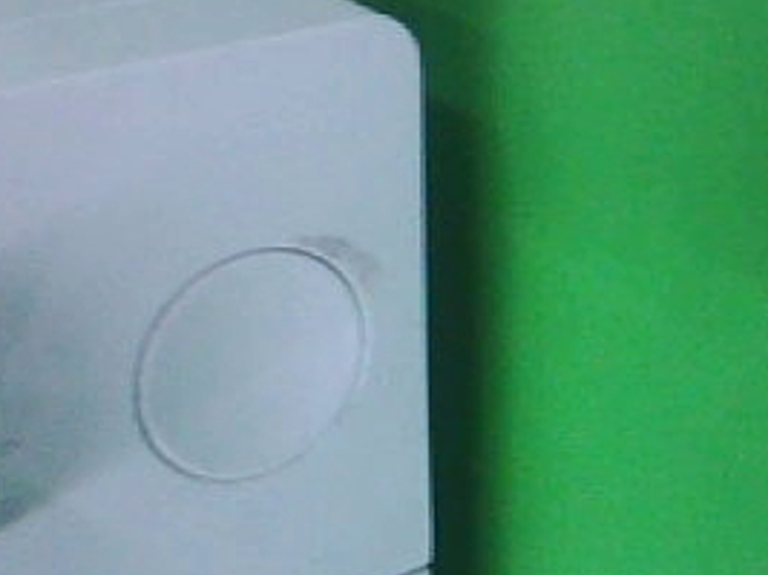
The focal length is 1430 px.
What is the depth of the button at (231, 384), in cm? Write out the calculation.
Actual size ~ 3.3 cm
Edges: (171, 461), (327, 266)
Apparent size = sqrt((327 - 171)**2 + (461 - 266)**2) = 250 px
Distance from the camera = focal length * actual size / apparent size = 1430 * 3.3 / 250 = 18.9 cm
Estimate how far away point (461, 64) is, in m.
0.214
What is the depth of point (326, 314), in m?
0.193
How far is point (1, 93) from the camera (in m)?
0.166
